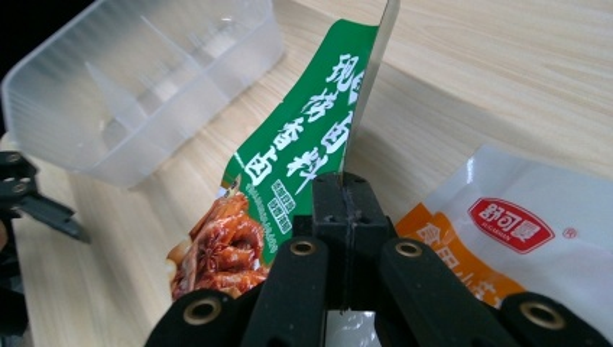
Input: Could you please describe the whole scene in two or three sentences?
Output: A black gripper reaches in from the bottom of the view over a light wood-patterned surface. A green packet with white writing and a picture of food is near the middle, with a white and orange packet to its right. A clear plastic tray with compartments sits at the upper left.
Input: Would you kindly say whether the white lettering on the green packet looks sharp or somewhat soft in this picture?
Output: The white lettering looks somewhat soft, though its shapes can still be made out.
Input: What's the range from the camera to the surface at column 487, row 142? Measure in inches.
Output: I'd say 8.1 inches.
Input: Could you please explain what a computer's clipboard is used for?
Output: It temporarily holds copied or cut content so that it can be pasted elsewhere.
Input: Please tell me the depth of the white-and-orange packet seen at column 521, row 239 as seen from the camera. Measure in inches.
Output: Close to 6.0 inches.
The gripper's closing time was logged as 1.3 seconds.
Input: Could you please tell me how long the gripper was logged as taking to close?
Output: 1.3 seconds
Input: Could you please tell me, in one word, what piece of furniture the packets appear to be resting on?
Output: Table
